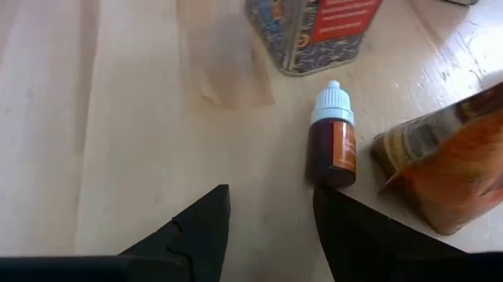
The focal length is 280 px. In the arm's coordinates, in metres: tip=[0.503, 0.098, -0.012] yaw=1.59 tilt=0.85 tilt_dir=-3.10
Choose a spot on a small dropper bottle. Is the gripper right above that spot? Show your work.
Small dropper bottle: at (332, 136)
Where the gripper would land: (278, 200)
Gap right in the picture ≈ 0.019 m
Gap up in the picture ≈ 0.018 m
Picture right, in the arm's axes = (cos(yaw), sin(yaw)) = (cos(1.59), sin(1.59)) = (-0.019, 1.000)
Picture up, in the arm's axes = (-sin(yaw), cos(yaw)) = (-1.000, -0.019)
Move = gap right × picture right + gap up × picture up = 0.019 × (-0.019, 1.000) + 0.018 × (-1.000, -0.019) = (-0.018, 0.019) m
Goal = tip + move = (0.503, 0.098) + (-0.018, 0.019) = (0.485, 0.117) m
Distance to move = √((-0.018)² + 0.019²) = 0.026 m
Lined up (within 0.02 m)? 0.026 ≥ 0.02, so no
